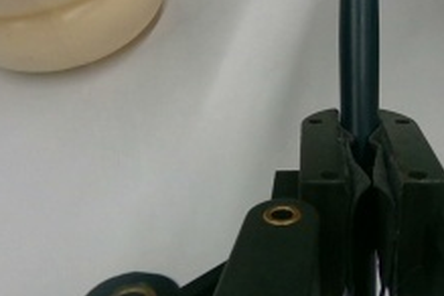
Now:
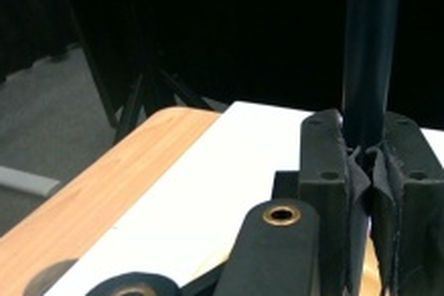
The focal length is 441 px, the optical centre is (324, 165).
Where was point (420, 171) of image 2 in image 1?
on the gripper
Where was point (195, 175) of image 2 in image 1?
out of view
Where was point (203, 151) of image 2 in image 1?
out of view
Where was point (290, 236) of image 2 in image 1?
on the gripper
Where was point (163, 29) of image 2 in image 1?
out of view
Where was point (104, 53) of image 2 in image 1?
out of view
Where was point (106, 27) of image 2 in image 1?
out of view
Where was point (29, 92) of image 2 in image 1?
out of view
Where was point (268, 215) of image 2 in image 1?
on the gripper
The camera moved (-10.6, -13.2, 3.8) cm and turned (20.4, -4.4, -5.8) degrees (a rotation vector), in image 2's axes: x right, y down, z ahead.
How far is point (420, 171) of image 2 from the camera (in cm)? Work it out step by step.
Match in image 1: it moves with the camera, so can't triangulate
Depth by eye ≈ 8.5 cm
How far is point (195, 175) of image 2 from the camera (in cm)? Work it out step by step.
Match in image 1: out of view, so can't triangulate
Depth by eye ≈ 39.5 cm
